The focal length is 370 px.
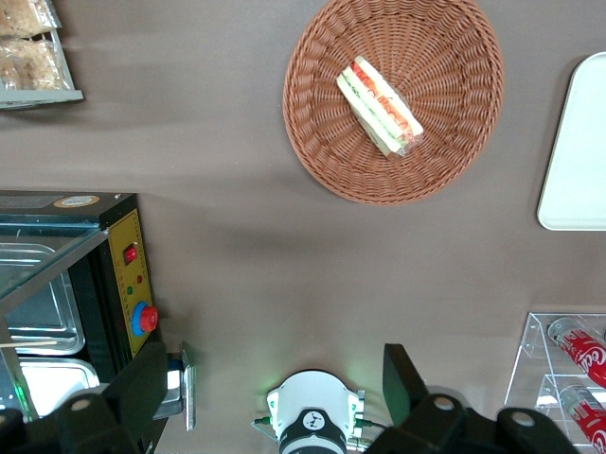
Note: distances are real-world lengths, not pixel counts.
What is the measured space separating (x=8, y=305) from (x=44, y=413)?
43.2cm

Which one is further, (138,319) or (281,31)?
(138,319)

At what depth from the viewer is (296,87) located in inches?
19.57

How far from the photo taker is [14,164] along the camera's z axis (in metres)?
0.593

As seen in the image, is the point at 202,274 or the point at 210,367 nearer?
the point at 202,274

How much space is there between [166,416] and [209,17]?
690 mm

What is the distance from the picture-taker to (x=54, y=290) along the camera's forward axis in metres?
0.564

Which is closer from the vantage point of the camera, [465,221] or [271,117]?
[271,117]

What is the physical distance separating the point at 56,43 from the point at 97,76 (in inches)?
2.28

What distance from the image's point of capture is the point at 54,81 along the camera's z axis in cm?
50.4

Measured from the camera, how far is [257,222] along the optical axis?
62.2 cm

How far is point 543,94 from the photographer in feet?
1.756

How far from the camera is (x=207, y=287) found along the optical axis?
671 millimetres

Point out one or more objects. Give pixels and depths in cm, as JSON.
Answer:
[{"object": "basket", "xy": [445, 57], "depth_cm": 50.9}]

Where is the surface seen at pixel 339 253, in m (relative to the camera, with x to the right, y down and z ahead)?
(0.059, 0.038, 0.641)

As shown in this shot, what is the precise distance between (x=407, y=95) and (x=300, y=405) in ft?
1.808

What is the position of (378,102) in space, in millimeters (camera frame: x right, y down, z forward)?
(92, -164, 465)

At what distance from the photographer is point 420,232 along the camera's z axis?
62.1cm
